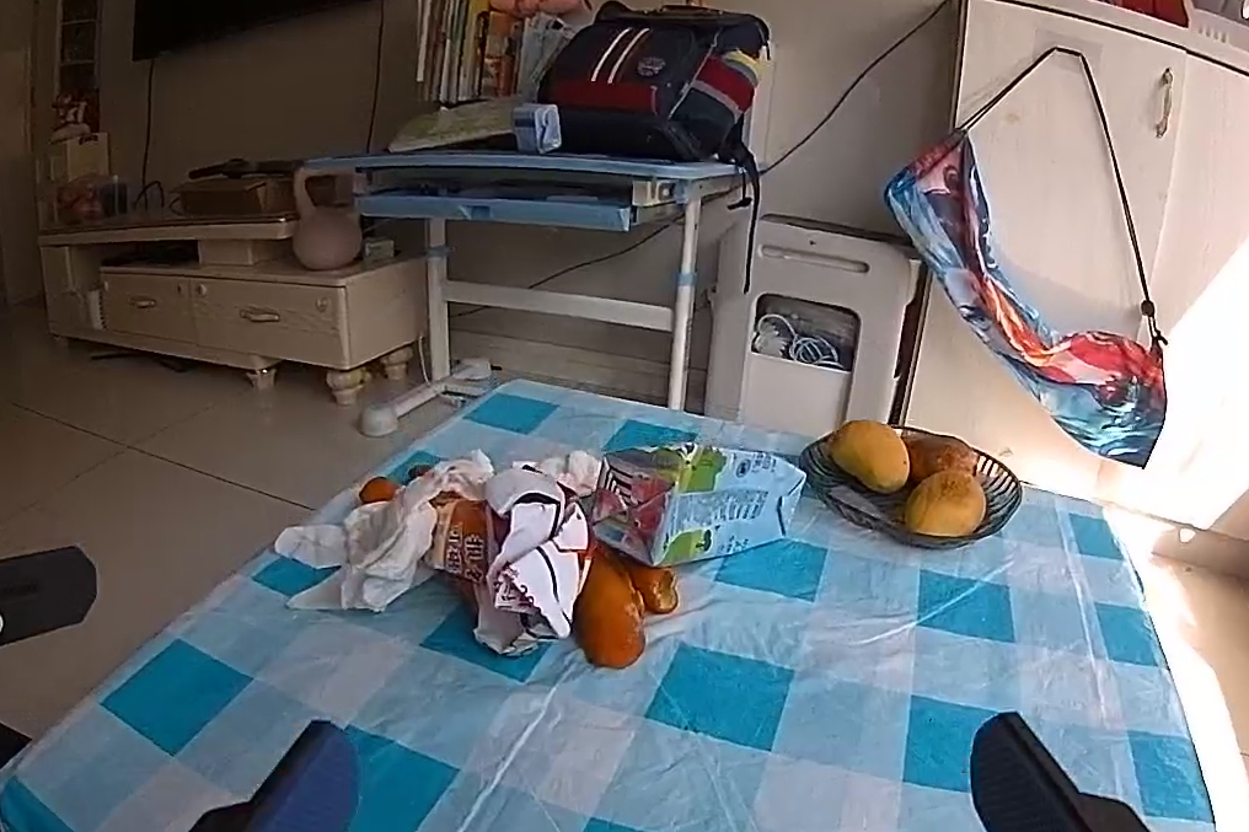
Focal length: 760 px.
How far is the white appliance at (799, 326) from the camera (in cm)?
140.7
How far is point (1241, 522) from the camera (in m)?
1.18
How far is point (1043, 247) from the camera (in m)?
1.11
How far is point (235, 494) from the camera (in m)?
1.27
